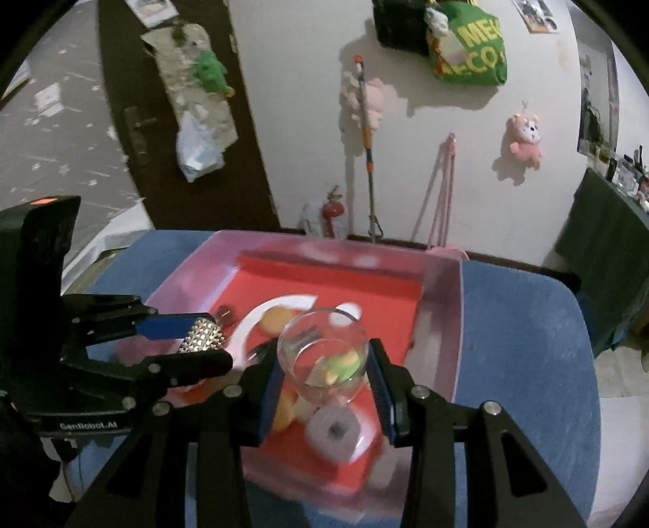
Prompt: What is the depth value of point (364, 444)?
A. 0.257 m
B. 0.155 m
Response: B

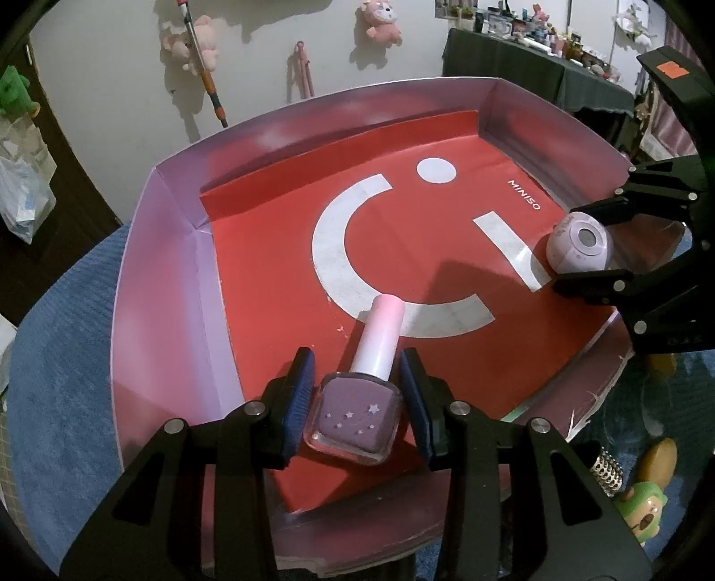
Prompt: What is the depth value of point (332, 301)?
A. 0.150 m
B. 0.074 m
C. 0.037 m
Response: A

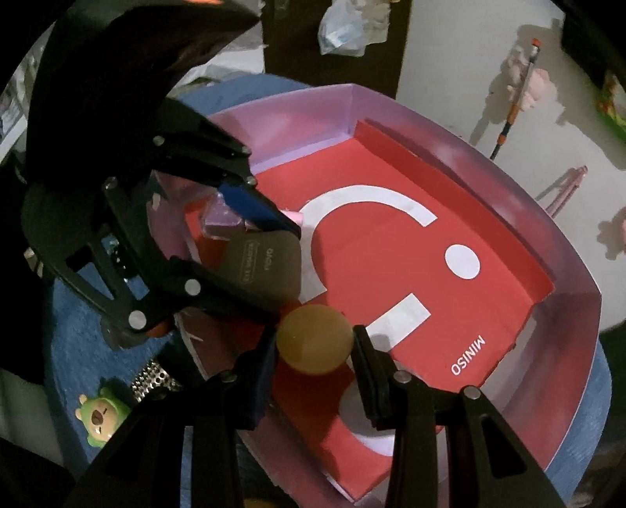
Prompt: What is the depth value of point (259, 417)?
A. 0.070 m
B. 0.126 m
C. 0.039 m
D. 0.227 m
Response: A

